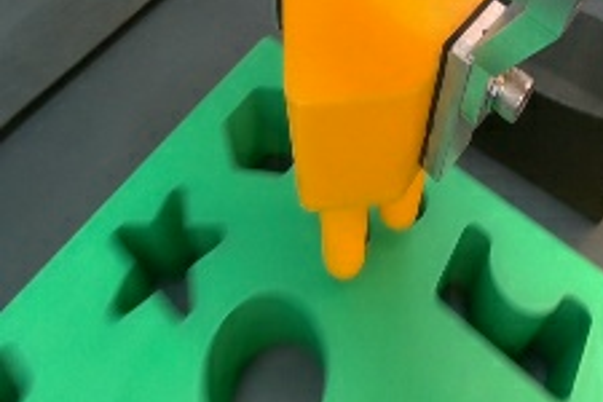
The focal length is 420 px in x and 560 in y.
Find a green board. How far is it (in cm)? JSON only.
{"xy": [473, 352], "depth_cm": 18.0}
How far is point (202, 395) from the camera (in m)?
0.175
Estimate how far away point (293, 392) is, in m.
0.221
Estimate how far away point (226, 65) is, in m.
0.339
